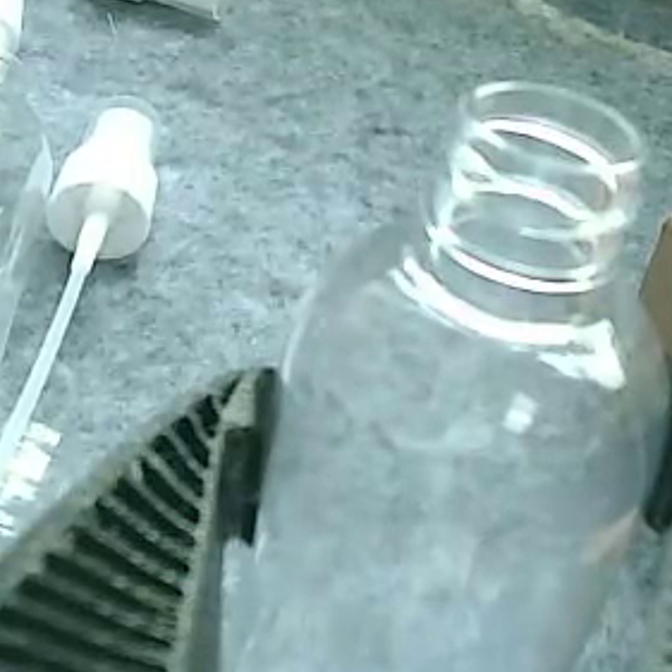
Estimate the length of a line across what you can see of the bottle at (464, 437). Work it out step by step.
Actual size: about 4.2 cm
Edges: (280, 400), (648, 475)
Size in pixels = sqrt((648 - 280)^2 + (475 - 400)^2) = 376 px
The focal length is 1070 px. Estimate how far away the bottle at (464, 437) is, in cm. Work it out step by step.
Depth = focal length * actual size / size in pixels = 1070 * 4.2 / 376 = 12.0 cm
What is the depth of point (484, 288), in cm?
11.6
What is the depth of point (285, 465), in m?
0.123
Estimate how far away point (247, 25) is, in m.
0.322
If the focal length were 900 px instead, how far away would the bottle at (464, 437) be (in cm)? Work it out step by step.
Depth = focal length * actual size / size in pixels = 900 * 4.2 / 376 = 10.1 cm
